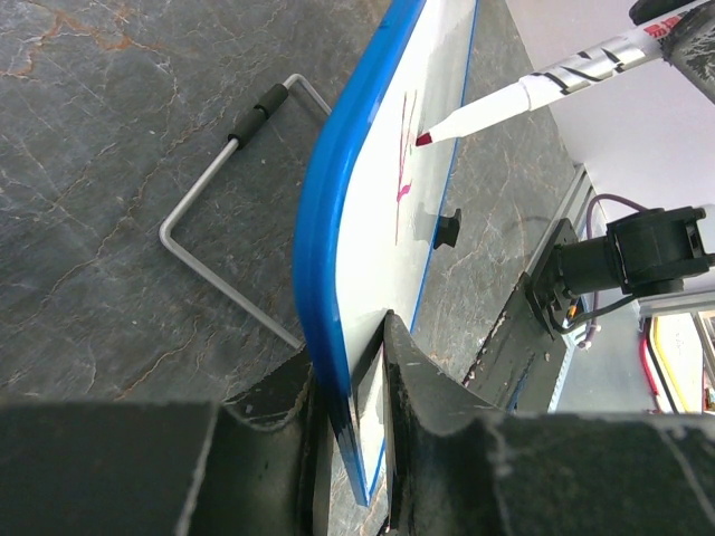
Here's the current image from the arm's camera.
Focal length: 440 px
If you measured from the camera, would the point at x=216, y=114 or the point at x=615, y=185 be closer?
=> the point at x=216, y=114
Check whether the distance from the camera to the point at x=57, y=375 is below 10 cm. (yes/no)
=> no
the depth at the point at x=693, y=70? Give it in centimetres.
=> 11.5 cm
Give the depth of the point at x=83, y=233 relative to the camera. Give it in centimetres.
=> 18.0 cm
